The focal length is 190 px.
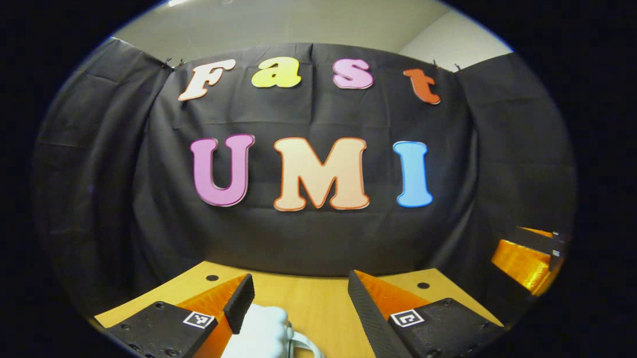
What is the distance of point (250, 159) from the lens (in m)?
0.637

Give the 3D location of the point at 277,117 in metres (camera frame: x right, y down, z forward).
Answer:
(-0.148, -0.266, 0.652)

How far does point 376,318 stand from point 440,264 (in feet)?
2.702

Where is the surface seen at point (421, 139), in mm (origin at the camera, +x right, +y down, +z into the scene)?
(427, -193, 670)

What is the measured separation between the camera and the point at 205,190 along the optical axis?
0.629 meters

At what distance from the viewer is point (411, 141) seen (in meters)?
0.667

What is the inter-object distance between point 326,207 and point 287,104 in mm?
463

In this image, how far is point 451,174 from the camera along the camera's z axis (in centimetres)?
64.6

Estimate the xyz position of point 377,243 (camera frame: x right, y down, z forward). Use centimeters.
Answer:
(22.8, 26.9, 63.2)

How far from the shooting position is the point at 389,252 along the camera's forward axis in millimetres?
634

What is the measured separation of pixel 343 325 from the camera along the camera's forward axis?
1.095ft

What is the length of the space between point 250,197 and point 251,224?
11.7cm

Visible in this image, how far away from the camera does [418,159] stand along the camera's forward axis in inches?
25.71

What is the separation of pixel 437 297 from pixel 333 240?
1.521 ft

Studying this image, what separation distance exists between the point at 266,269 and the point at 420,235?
25.66 inches

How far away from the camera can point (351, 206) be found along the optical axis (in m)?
0.634

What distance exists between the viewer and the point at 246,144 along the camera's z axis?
62.5cm

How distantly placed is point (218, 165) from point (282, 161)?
0.846 feet
